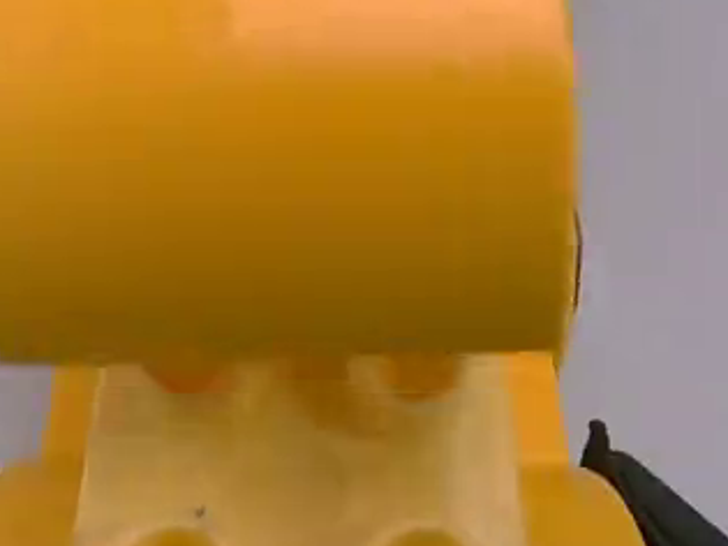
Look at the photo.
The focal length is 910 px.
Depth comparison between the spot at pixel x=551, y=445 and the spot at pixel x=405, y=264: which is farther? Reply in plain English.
The spot at pixel x=551, y=445 lies farther out.
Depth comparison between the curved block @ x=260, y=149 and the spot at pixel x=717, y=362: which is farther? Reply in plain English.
The spot at pixel x=717, y=362 lies farther out.
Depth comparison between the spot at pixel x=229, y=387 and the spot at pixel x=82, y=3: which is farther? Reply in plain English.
The spot at pixel x=229, y=387 lies farther out.
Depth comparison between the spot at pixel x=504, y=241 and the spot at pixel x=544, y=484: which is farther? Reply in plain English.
The spot at pixel x=544, y=484 lies farther out.
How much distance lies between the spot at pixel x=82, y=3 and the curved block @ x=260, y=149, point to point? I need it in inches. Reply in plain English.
About 0.5 inches.
